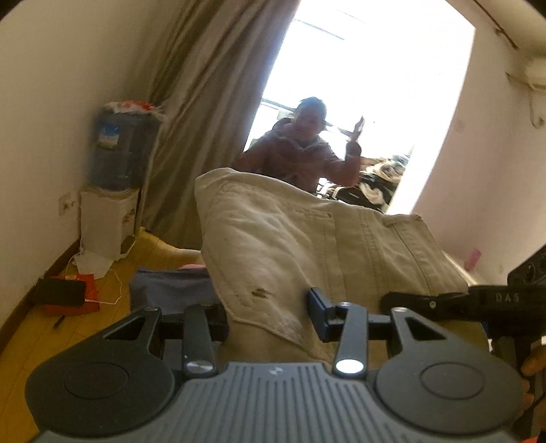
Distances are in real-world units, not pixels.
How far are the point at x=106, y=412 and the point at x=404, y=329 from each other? 0.3 feet
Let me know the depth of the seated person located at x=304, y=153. 4.2 feet
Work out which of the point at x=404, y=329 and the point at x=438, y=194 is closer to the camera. the point at x=404, y=329
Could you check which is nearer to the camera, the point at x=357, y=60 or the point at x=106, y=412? the point at x=106, y=412
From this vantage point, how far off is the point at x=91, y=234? 3.7 feet
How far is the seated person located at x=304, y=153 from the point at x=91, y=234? 4.0 feet
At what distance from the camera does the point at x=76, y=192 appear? 3.3 feet
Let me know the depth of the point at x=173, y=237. 5.3 feet
